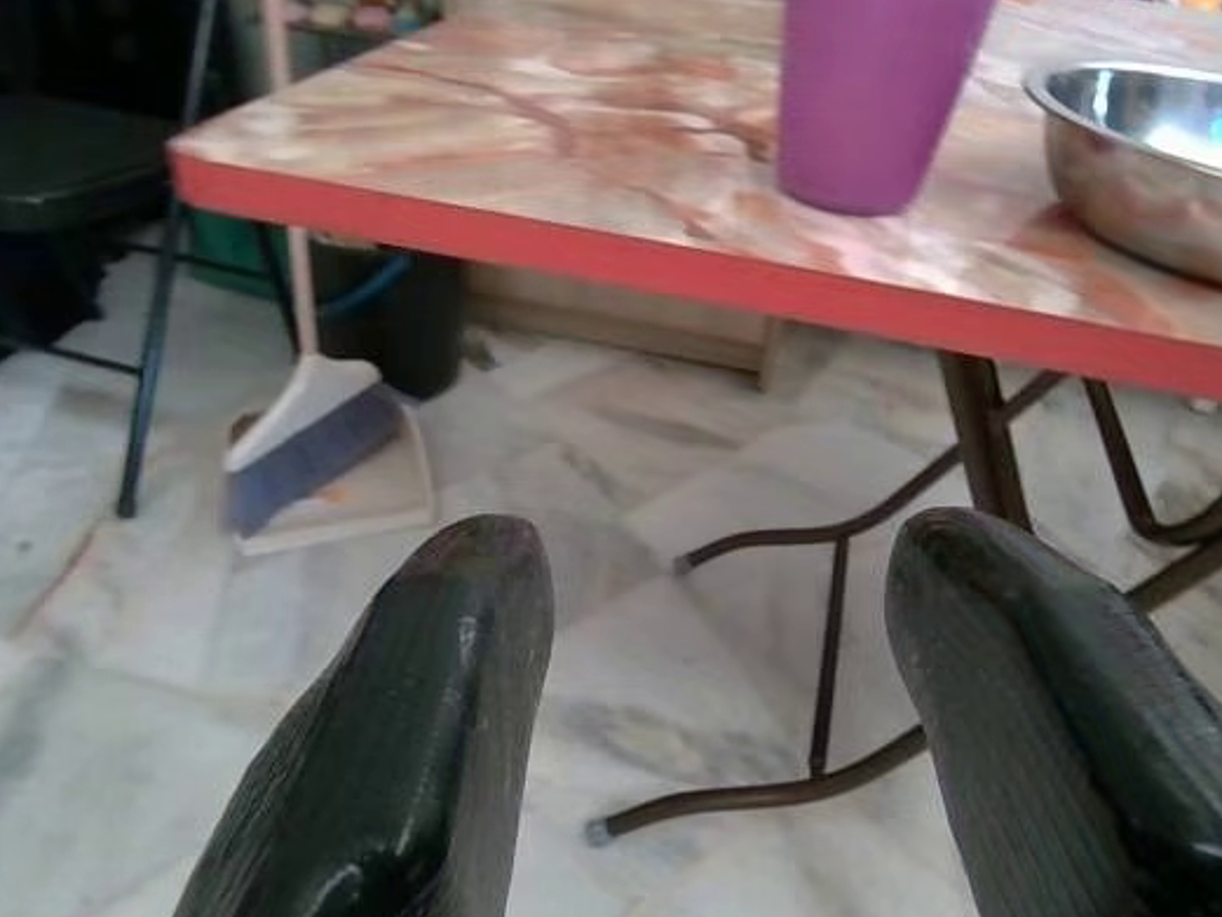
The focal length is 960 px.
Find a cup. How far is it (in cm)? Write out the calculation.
Location: (887, 17)
Edges: (782, 69), (960, 84)
Apparent size = sqrt((960 - 782)^2 + (84 - 69)^2) = 179 px
Real size ≈ 6.1 cm
Distance = focal length * real size / apparent size = 960 * 6.1 / 179 = 32.7 cm
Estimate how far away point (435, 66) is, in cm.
46.8
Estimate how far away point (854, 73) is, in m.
0.321
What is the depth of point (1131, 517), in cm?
71.5
